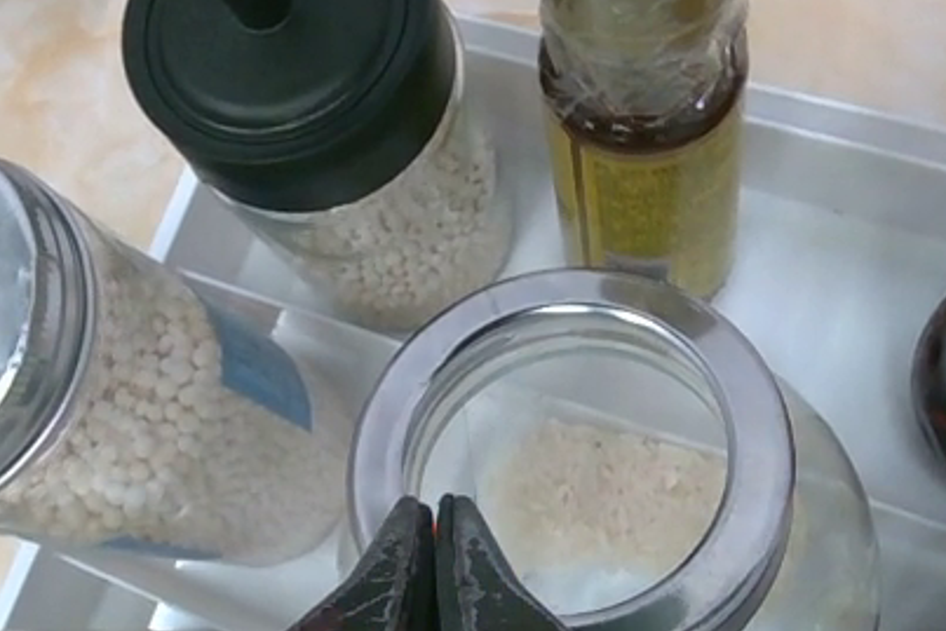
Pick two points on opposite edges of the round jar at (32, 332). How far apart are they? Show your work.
Physical size ≈ 5.3 cm
Edge pixels: (3, 530), (53, 193)
Size in pixels = √((53 - 3)² + (530 - 193)²) = 341 px
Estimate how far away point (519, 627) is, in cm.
9.6
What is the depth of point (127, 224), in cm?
31.9
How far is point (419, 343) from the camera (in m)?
0.163
